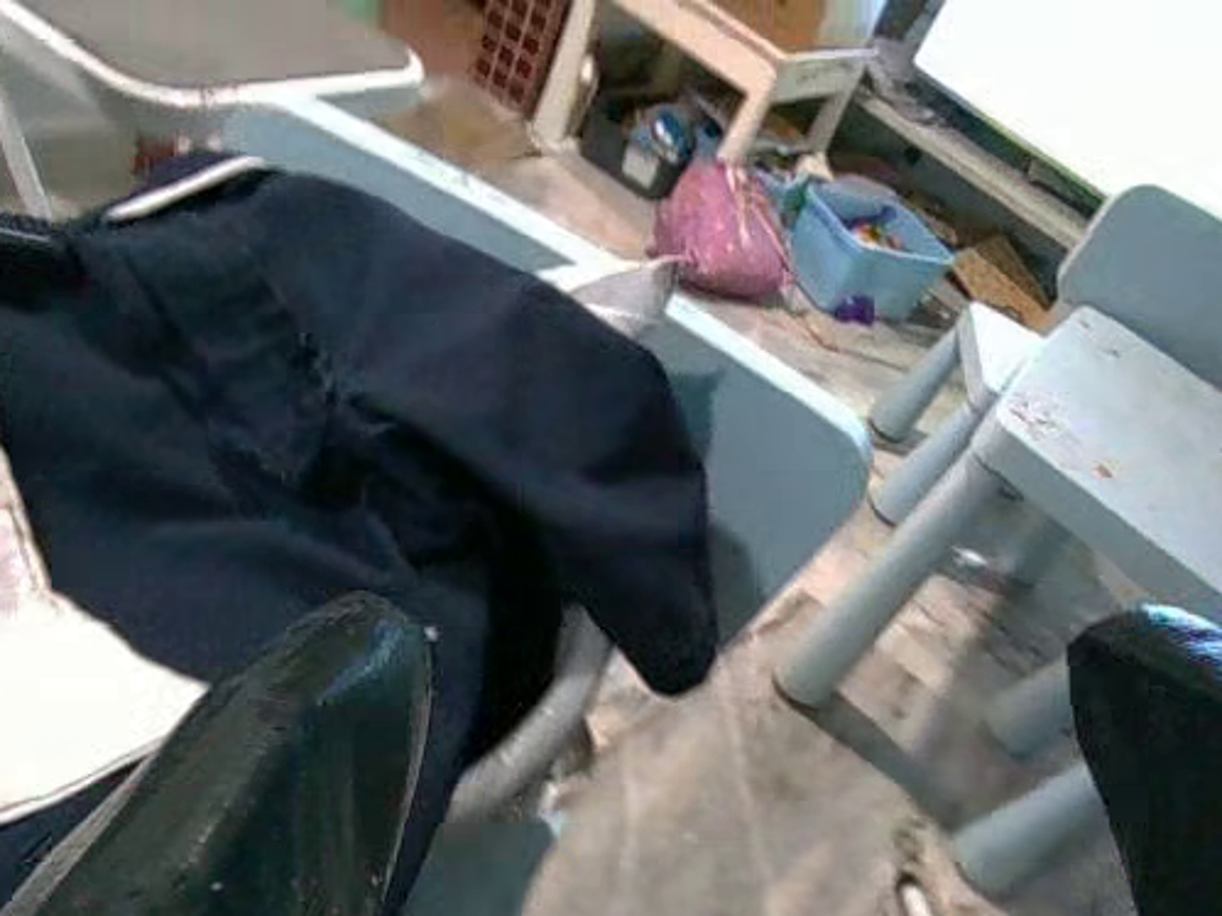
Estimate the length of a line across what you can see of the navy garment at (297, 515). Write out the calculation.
Actual size ≈ 19.7 cm
Endpoints: (157, 659), (530, 277)
Apparent size = √((530 - 157)² + (659 - 277)²) = 534 px
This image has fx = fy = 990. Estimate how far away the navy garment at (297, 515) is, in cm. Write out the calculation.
Depth = focal length · actual size / apparent size = 990 · 19.7 / 534 = 36.5 cm
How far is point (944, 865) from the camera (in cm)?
112.1
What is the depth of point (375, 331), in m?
0.372
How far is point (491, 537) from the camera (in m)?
0.363
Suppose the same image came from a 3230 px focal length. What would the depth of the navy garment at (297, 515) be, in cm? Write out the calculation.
Depth = focal length · actual size / apparent size = 3230 · 19.7 / 534 = 119.2 cm
